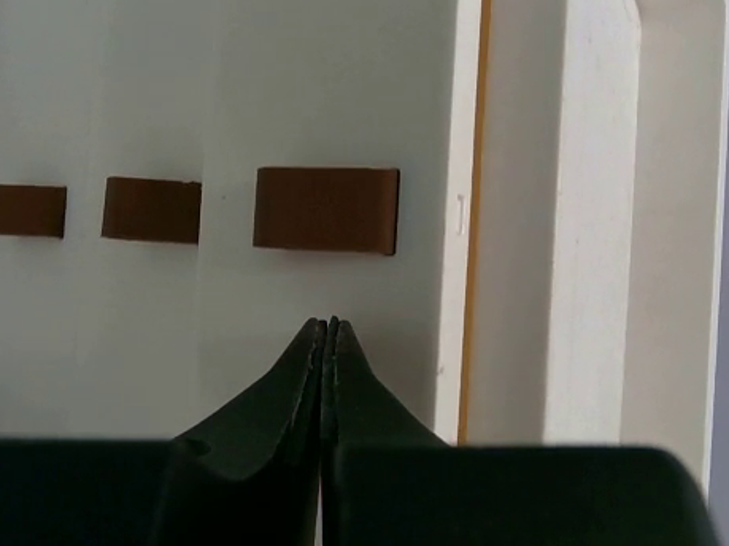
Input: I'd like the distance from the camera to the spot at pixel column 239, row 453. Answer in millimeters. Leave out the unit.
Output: 73
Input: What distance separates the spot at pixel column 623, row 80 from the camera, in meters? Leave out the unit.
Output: 0.273
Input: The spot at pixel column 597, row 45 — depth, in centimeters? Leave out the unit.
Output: 22.0
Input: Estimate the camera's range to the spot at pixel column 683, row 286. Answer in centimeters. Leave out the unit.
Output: 29.8
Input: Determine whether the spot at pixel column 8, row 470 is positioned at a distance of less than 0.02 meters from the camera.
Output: nope
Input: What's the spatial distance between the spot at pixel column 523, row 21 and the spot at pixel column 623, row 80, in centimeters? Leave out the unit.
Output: 14.2
